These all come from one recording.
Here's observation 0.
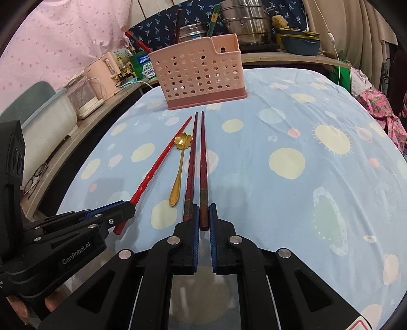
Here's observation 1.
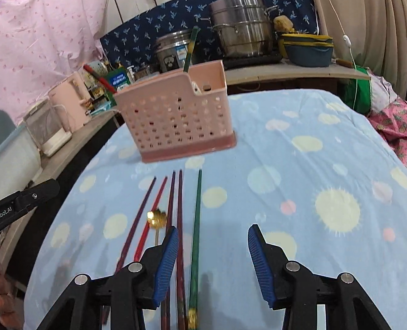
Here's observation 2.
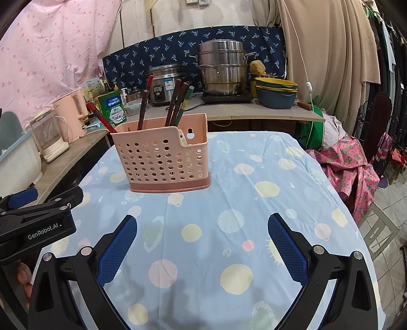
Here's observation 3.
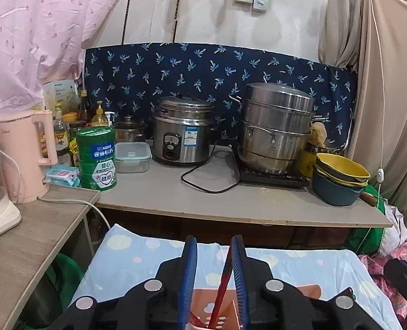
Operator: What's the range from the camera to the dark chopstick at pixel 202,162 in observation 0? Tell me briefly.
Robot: Depth: 19.7 centimetres.
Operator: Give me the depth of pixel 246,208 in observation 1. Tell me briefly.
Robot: About 21.9 centimetres.
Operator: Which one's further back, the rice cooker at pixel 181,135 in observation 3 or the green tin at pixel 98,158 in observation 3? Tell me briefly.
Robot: The farther one is the rice cooker.
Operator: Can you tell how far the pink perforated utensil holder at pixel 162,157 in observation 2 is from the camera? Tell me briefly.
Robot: It's about 29.8 centimetres away.
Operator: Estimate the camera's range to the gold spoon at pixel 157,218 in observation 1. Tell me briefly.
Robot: That's 23.3 centimetres.
